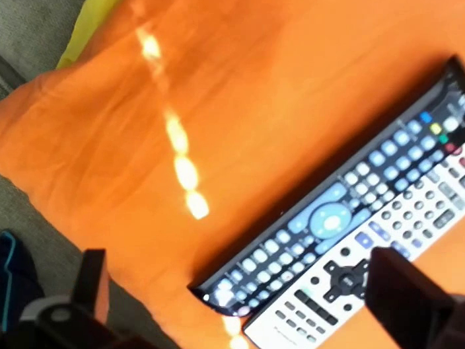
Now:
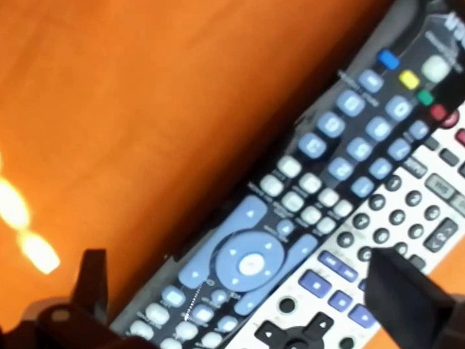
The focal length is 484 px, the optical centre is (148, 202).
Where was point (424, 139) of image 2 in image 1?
[440, 161]
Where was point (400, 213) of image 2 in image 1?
[421, 203]
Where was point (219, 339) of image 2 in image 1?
[302, 267]
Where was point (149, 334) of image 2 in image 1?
[264, 258]
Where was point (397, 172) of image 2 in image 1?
[422, 178]
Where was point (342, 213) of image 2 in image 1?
[387, 199]
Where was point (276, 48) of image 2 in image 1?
[361, 100]
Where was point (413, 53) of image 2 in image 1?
[438, 113]
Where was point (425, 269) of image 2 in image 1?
[431, 240]
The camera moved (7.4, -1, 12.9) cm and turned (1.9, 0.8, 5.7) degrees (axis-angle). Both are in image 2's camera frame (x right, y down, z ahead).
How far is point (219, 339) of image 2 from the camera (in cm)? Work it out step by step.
Same point in image 1: (302, 267)
Lens distortion: small
Without the rotation = (302, 267) rotated by (-1.9, -0.8, -5.7) degrees = (302, 268)
Shift in x = 302 - 219 = 83 px
Pixels from centre = 302 - 148 = 154 px
Depth = (focal length * move right - pixels from centre * move ahead) / shift = (484 * 7.4 - 154 * 12.9) / 83 = (3581.6 - 1986.6) / 83 = 1595 / 83 = 19.2 cm
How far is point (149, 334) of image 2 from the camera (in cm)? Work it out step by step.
Same point in image 1: (264, 258)
Lens distortion: small
Without the rotation = (264, 258) rotated by (-1.9, -0.8, -5.7) degrees = (263, 263)
Shift in x = 263 - 149 = 114 px
Pixels from centre = 263 - 148 = 115 px
Depth = (focal length * move right - pixels from centre * move ahead) / shift = (484 * 7.4 - 115 * 12.9) / 114 = (3581.6 - 1483.5) / 114 = 2098.1 / 114 = 18.4 cm
